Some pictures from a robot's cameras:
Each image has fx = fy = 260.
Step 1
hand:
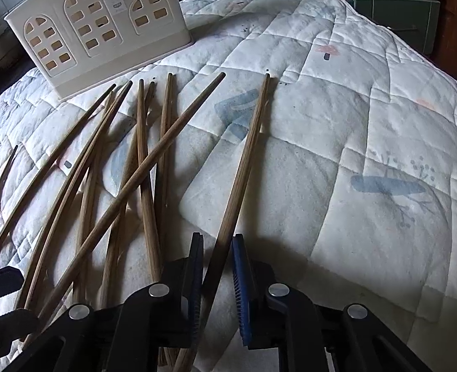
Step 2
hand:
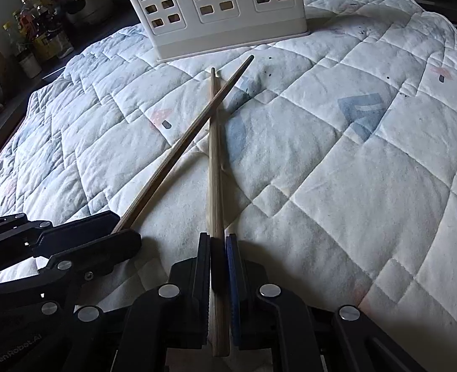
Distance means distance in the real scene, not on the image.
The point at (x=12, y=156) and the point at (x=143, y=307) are 38 centimeters apart.
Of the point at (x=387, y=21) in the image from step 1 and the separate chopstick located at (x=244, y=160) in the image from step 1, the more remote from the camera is the point at (x=387, y=21) in the image from step 1.
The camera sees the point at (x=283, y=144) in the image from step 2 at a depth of 16 centimeters.
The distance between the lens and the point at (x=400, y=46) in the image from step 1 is 21 centimeters.
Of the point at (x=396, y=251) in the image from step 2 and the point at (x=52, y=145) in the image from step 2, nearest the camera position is the point at (x=396, y=251) in the image from step 2.
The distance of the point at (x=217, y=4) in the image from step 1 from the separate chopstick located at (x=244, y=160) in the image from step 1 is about 35 centimeters.
